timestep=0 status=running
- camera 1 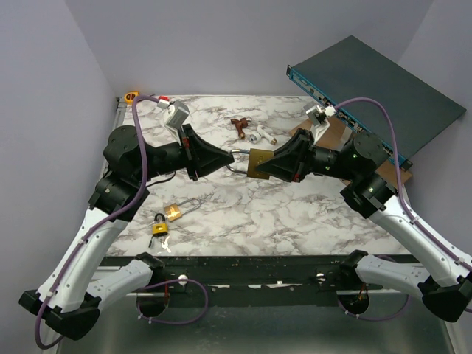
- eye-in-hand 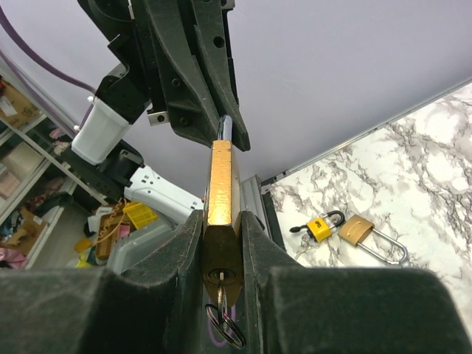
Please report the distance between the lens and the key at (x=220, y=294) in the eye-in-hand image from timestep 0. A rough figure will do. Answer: 112 millimetres.
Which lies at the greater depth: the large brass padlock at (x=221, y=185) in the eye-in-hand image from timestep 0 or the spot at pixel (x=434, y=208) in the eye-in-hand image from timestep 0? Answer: The spot at pixel (x=434, y=208) in the eye-in-hand image from timestep 0.
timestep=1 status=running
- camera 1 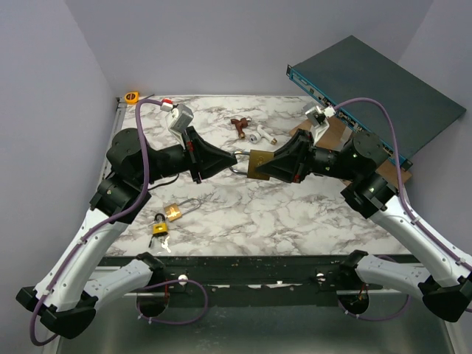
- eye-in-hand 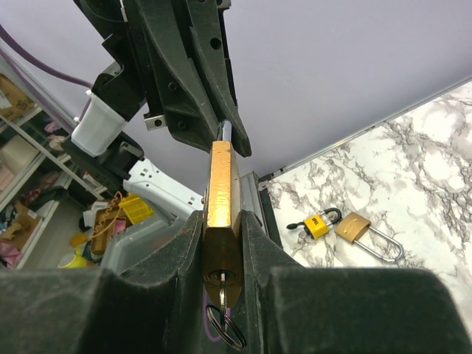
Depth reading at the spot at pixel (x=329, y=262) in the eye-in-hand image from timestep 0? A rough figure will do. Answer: 556 millimetres.
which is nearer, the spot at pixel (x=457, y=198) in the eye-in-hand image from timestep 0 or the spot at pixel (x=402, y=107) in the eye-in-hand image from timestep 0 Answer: The spot at pixel (x=457, y=198) in the eye-in-hand image from timestep 0.
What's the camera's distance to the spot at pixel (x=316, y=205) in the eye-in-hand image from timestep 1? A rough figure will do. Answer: 661 millimetres.
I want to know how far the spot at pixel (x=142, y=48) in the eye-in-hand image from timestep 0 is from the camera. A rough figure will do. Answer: 218 millimetres.
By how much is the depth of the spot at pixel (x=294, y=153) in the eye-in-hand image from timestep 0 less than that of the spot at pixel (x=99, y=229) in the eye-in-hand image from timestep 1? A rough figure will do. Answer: 1312 millimetres.
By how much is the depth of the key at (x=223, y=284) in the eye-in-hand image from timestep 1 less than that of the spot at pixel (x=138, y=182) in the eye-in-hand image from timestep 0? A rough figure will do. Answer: 425 millimetres.
